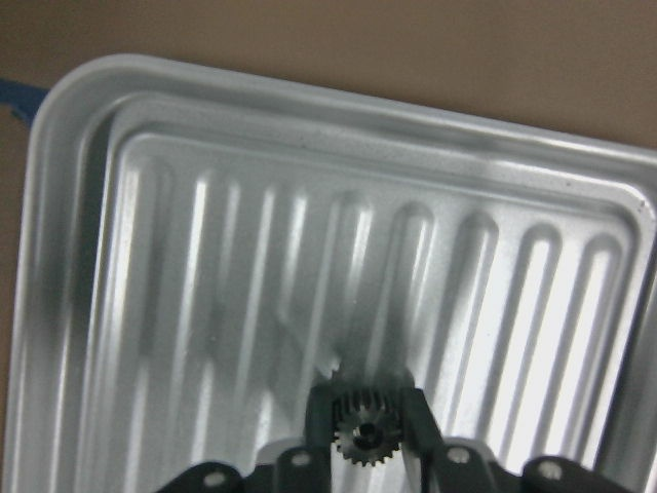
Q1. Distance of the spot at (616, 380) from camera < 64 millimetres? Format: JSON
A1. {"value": false}

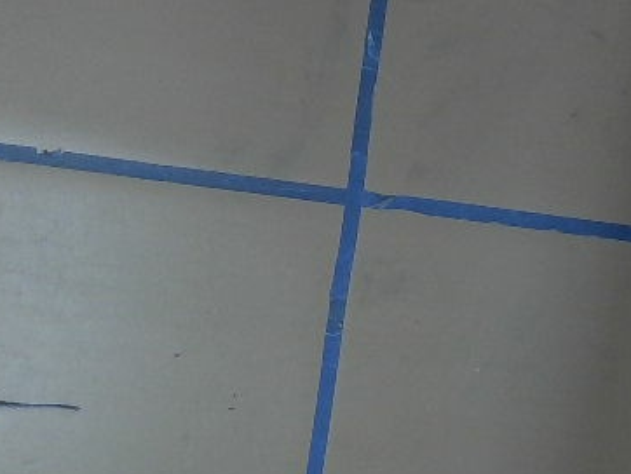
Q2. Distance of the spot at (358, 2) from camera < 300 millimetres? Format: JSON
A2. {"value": false}

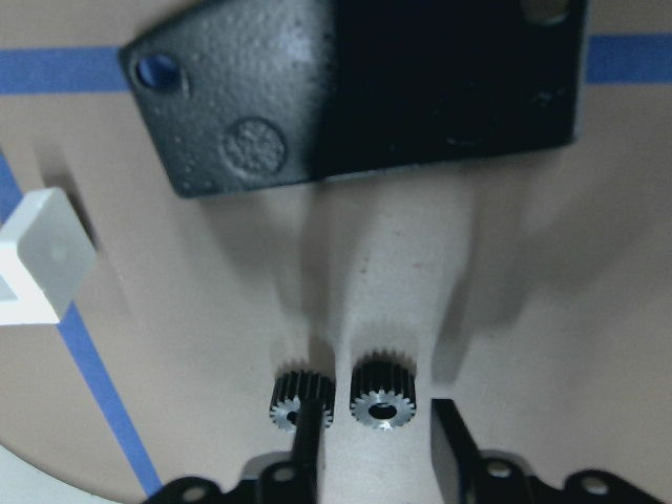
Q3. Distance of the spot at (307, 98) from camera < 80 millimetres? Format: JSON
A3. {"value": false}

